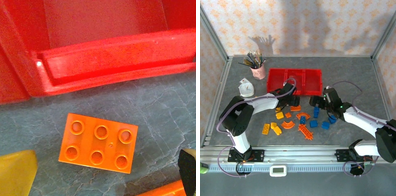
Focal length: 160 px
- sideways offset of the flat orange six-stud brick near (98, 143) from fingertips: 0.5 centimetres to the left
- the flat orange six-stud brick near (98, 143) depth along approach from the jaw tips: 1.2 centimetres
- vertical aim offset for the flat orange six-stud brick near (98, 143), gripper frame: 0.1 centimetres up
